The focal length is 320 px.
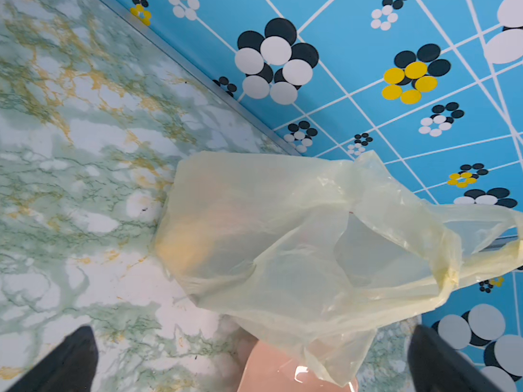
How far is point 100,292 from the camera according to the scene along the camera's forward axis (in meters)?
0.404

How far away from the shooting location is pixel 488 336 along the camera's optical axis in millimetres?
825

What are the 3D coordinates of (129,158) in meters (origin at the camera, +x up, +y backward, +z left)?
(0.055, -0.462, 0.193)

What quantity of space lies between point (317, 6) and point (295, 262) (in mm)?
367

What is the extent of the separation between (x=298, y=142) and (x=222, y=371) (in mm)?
447

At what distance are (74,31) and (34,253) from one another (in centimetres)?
29.8

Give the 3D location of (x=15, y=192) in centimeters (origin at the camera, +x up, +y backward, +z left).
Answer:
(0.6, -36.3, 28.5)

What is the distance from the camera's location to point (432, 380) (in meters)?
0.092

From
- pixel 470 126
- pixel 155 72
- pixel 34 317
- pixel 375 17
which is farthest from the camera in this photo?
pixel 470 126

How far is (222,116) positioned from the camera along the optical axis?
1.944 feet

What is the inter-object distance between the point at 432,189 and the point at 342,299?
1.987ft

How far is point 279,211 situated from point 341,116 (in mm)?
366

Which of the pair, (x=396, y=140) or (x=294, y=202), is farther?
(x=396, y=140)

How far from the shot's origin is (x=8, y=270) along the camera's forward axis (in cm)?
34.8

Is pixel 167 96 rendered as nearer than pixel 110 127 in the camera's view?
No

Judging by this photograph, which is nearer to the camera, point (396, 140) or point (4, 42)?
point (4, 42)

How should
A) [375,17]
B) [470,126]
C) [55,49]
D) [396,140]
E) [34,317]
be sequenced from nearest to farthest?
1. [34,317]
2. [55,49]
3. [375,17]
4. [470,126]
5. [396,140]

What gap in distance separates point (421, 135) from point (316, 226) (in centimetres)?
42.6

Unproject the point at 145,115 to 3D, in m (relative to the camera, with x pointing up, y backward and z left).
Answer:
(0.121, -0.490, 0.183)

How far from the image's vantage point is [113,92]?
46.2cm

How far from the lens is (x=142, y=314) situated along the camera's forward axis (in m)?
0.432

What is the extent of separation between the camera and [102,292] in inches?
15.96

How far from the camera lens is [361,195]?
29.6 centimetres
